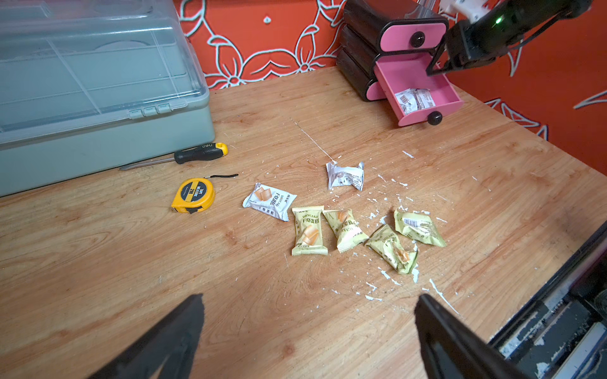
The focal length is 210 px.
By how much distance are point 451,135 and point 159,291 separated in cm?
64.7

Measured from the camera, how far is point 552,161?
482 mm

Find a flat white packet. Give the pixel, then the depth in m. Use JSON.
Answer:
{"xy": [271, 201], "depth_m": 0.362}

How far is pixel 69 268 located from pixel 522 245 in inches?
27.28

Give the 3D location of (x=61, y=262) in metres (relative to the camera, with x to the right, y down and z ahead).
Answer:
(-0.347, 0.105, 0.300)

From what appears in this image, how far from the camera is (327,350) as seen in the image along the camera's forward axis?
0.257 metres

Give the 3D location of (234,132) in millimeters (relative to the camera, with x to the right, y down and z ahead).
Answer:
(-162, -107, 482)

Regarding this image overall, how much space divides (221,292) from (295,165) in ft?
0.804

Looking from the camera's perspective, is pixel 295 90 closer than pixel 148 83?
No

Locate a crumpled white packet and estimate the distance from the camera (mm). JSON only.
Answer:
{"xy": [345, 176], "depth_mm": 408}

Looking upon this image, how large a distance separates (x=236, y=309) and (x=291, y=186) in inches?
8.01

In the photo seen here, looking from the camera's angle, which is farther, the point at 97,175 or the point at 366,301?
the point at 97,175

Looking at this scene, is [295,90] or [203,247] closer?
[203,247]

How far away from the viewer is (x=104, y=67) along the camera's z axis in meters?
0.296

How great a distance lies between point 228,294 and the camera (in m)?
0.287

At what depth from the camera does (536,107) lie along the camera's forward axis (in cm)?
60.0

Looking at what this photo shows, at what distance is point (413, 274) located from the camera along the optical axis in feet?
1.040

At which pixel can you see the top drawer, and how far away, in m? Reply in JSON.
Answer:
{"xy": [394, 35], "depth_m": 0.484}

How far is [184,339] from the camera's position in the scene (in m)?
0.086

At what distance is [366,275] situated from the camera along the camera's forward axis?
31.3 cm
